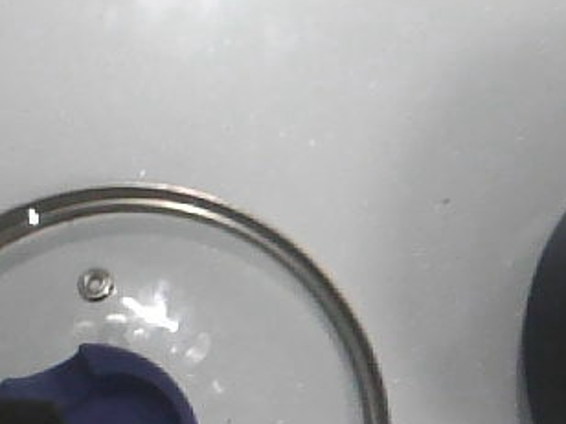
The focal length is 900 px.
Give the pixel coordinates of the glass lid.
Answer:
(256, 413)

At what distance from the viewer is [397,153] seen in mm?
313

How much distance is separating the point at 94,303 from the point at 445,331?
0.388 ft

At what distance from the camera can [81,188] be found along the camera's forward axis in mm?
311

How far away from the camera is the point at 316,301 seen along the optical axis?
30.2cm

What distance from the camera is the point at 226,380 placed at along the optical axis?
29.7 centimetres

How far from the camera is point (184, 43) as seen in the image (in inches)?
12.66

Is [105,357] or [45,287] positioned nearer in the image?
[105,357]

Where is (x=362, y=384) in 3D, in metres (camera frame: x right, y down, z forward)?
(0.026, 0.057, 0.293)

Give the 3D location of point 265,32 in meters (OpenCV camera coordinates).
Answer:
(-0.006, -0.063, 0.322)

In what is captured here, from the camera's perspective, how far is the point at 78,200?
0.308 m

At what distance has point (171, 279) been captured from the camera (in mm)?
304

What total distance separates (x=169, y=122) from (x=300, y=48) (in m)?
0.053

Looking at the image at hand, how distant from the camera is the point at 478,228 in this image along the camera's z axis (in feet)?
1.009

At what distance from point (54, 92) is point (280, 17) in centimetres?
8.3

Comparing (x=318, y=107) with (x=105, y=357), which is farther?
(x=318, y=107)

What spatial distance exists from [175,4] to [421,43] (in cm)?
8.8
